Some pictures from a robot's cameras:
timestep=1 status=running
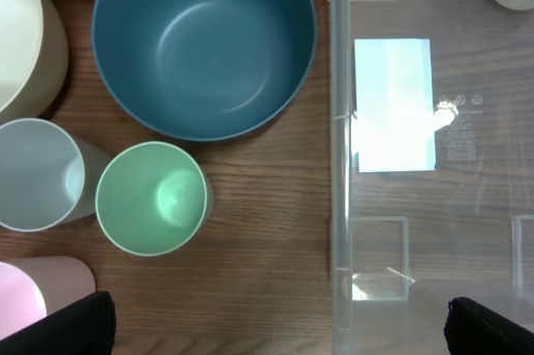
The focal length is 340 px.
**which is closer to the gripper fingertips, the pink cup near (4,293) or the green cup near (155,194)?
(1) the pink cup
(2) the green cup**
(2)

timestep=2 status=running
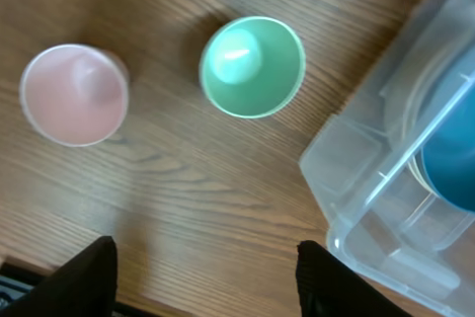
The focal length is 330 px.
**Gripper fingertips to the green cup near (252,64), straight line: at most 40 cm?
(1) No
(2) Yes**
(2)

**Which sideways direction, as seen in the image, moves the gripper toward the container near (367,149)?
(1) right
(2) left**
(1)

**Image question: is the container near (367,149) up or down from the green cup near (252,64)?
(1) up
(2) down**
(2)

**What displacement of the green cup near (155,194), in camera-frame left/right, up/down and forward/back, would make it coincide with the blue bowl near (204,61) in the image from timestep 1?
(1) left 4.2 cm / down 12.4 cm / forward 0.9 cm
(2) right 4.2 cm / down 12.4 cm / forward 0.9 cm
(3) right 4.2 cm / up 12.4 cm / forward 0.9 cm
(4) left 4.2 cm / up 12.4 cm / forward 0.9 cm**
(3)

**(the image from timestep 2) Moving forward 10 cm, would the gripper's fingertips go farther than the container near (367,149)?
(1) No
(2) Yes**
(1)

